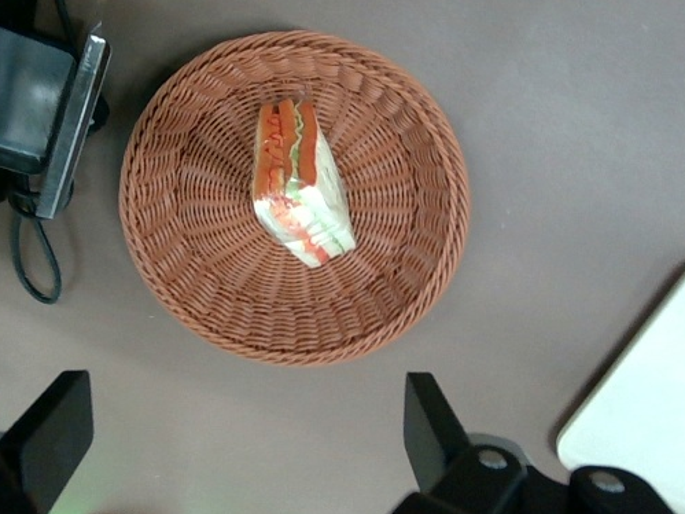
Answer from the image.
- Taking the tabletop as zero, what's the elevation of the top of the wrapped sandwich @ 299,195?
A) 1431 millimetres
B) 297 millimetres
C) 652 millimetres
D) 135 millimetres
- D
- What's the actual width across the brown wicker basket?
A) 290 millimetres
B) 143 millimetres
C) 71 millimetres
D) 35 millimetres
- A
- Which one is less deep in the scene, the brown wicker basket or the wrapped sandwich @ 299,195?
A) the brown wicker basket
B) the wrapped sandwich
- B
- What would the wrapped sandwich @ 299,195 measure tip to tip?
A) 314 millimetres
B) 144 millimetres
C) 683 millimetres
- B
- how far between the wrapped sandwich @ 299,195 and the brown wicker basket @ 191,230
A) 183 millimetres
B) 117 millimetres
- A
